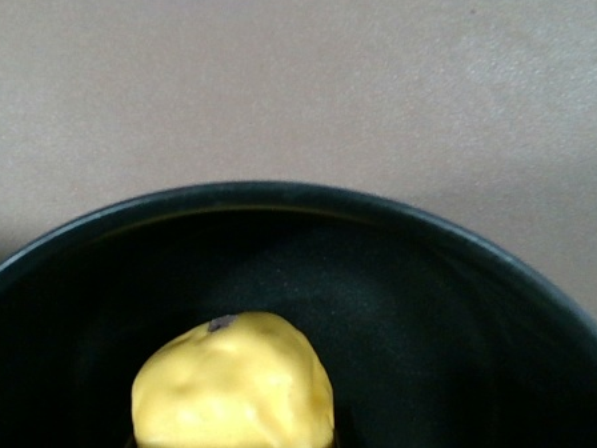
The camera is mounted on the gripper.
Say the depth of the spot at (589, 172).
In camera coordinates, the spot at (589, 172) has a depth of 17.4 cm.
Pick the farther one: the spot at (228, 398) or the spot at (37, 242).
For the spot at (228, 398) versus the spot at (37, 242), the deeper object is the spot at (228, 398).
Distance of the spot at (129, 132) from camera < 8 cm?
No
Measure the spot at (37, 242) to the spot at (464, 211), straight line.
A string stretched from the spot at (37, 242) to the spot at (464, 211) would measure 13.3 cm.
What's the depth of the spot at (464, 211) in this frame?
Along the camera's viewing axis, the spot at (464, 211) is 17.5 cm out.
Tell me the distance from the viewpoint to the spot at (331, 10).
The distance from the camera to the spot at (331, 10) comes out to 17.0 cm.
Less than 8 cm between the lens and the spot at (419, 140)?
No
